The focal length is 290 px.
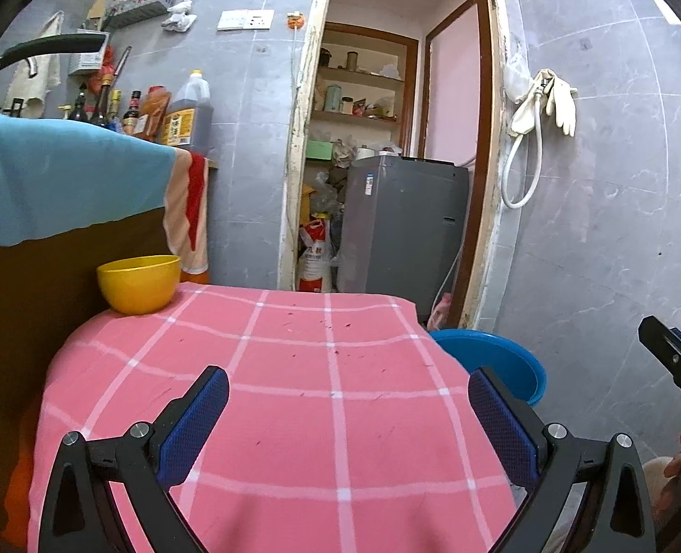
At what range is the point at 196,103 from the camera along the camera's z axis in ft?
1.723

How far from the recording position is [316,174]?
1738 millimetres

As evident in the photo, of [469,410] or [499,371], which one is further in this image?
[499,371]

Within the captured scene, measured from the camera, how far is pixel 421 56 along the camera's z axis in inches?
65.42

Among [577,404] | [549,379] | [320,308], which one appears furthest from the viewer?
[549,379]

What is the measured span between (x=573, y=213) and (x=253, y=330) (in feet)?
3.036

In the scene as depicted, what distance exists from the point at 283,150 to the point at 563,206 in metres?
0.886

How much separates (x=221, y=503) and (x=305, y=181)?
177.7cm

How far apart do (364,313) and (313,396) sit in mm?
201

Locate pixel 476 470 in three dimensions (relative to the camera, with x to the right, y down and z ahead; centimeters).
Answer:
(11.0, 15.7, 17.2)

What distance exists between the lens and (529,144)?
0.817 meters

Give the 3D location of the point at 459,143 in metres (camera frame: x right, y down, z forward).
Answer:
(0.651, -0.746, 1.365)

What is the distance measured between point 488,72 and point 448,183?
22.60 inches

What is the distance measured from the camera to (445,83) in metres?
1.445

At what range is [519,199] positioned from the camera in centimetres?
88.8

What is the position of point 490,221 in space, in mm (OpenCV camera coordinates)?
(545, -206, 925)

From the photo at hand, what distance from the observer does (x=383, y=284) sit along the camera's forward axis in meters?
1.320

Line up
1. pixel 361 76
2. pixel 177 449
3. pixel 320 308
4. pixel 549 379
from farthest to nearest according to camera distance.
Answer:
pixel 361 76 → pixel 549 379 → pixel 320 308 → pixel 177 449

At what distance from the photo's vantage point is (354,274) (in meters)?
1.455

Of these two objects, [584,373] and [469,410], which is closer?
[469,410]

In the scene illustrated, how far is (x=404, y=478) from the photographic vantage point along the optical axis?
16.3cm

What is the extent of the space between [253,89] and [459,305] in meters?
1.062

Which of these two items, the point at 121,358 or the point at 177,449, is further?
the point at 121,358
